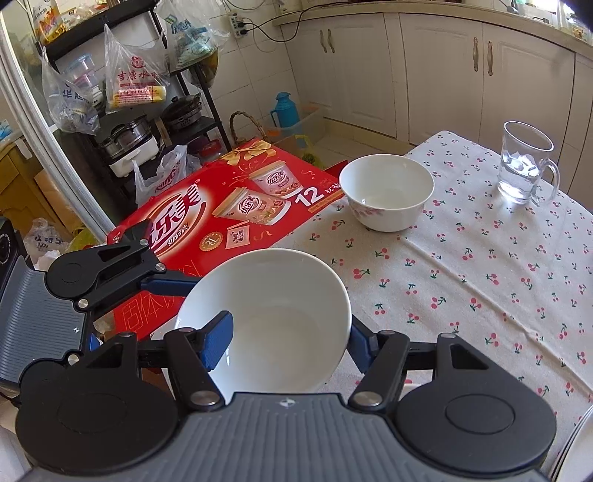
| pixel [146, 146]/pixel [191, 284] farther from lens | pixel [146, 146] |
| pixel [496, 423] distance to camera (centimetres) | 3.9 |
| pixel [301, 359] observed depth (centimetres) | 14.5 |
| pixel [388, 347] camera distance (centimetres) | 8.5 |
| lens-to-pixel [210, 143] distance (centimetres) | 131.8 |
